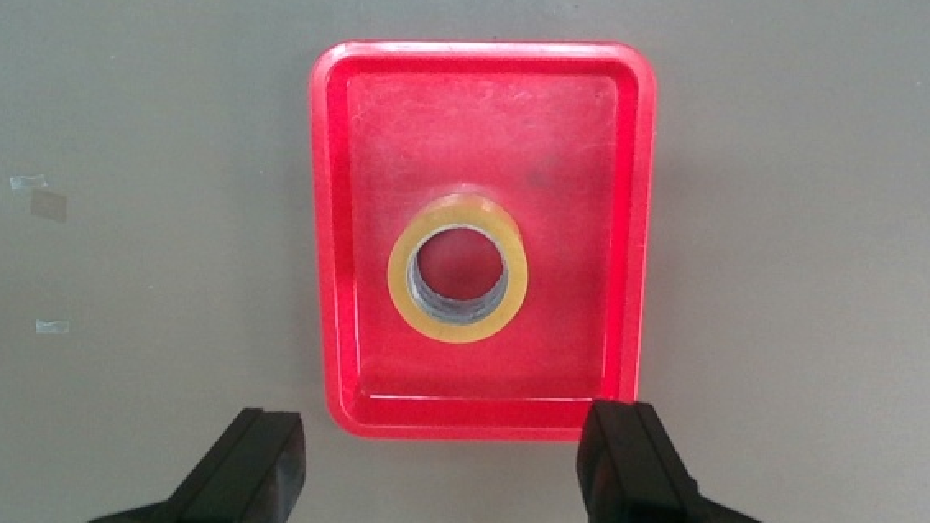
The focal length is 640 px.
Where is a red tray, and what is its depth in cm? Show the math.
Pixel: (536, 130)
Edge pixels: (479, 437), (482, 42)
Apparent span = sqrt((482 - 479)^2 + (437 - 42)^2) = 395 px
Actual span ≈ 33.2 cm
Distance = focal length * actual span / apparent span = 640 * 33.2 / 395 = 53.8 cm
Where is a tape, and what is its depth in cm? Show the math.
Pixel: (444, 319)
Edge pixels: (458, 194), (458, 342)
Apparent span = 342 - 194 = 148 px
Actual span ≈ 11.7 cm
Distance = focal length * actual span / apparent span = 640 * 11.7 / 148 = 50.6 cm
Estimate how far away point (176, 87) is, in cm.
51.6
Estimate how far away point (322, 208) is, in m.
0.508
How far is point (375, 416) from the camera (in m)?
0.555
